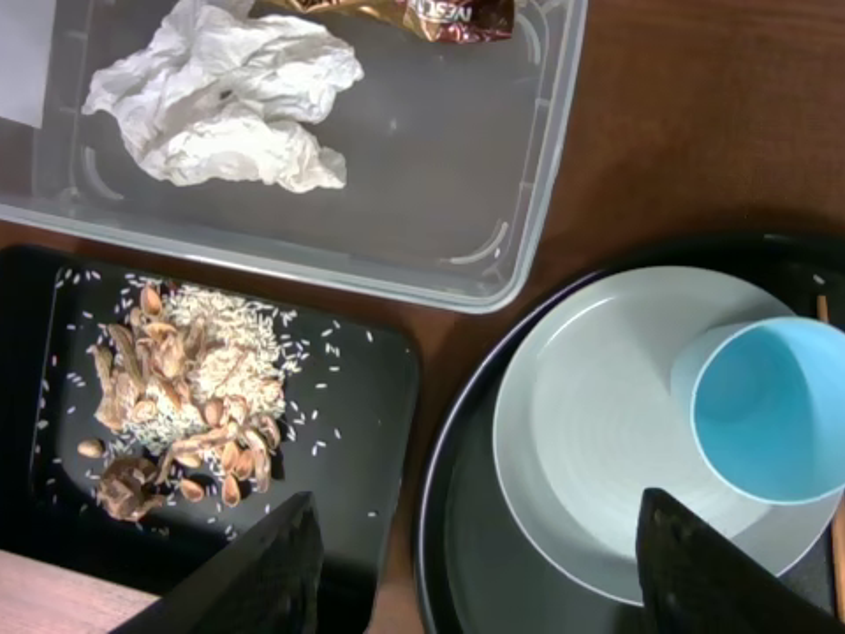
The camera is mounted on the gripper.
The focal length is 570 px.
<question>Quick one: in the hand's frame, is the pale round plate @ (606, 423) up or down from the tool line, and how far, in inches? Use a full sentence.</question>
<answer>For the arm to point straight at the pale round plate @ (606, 423), its up/down shift in gripper coordinates is 5.1 inches down.</answer>
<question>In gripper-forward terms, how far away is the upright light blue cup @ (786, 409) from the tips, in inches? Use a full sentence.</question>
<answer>Along where the gripper points, the separation between its tips and the upright light blue cup @ (786, 409) is 6.8 inches.</answer>
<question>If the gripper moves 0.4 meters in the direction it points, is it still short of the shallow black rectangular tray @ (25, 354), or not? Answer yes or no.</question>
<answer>no</answer>
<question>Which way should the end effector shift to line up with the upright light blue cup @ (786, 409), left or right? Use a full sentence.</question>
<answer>In this image, the upright light blue cup @ (786, 409) sits on the gripper's right.</answer>
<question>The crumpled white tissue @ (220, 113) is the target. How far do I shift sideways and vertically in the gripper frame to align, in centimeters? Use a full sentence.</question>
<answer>In the gripper frame, pointing the fingers straight at the crumpled white tissue @ (220, 113) calls for a shift of 14.0 centimeters left and 3.7 centimeters up.</answer>
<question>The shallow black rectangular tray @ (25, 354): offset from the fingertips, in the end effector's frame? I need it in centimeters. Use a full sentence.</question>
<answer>The TCP reaches the shallow black rectangular tray @ (25, 354) after a tool-frame translation of 29.5 centimeters left, 11.0 centimeters down and 24.6 centimeters forward.</answer>
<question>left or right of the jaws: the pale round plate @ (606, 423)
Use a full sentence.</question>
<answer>From the hand's current position, the pale round plate @ (606, 423) is to the right.</answer>
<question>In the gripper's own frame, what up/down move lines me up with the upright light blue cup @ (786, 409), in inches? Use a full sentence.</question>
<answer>The up/down offset of the upright light blue cup @ (786, 409) from the tool axis, in the gripper's frame, is 3.9 inches down.</answer>
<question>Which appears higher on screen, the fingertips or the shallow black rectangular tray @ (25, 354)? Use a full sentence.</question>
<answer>In the photo, the shallow black rectangular tray @ (25, 354) appears higher than the fingertips.</answer>
